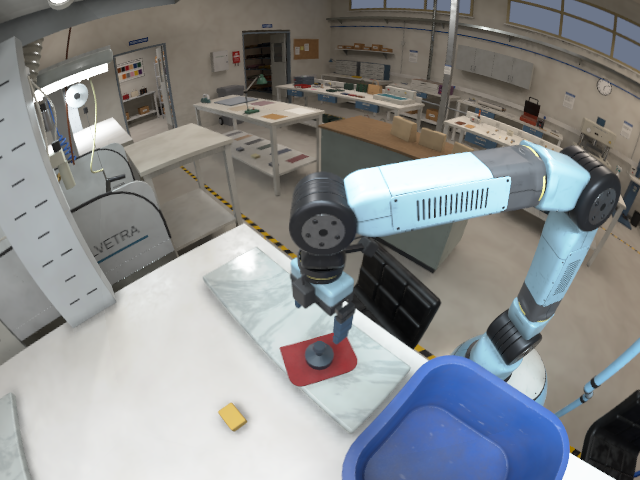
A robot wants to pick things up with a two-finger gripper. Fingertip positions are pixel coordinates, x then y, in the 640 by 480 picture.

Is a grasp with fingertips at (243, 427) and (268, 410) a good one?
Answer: No

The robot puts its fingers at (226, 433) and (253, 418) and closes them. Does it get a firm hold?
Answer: Yes

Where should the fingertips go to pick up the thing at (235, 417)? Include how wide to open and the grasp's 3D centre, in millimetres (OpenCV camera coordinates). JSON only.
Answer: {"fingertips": [[222, 425], [244, 410]], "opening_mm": 61, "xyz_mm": [-183, 379, 492]}

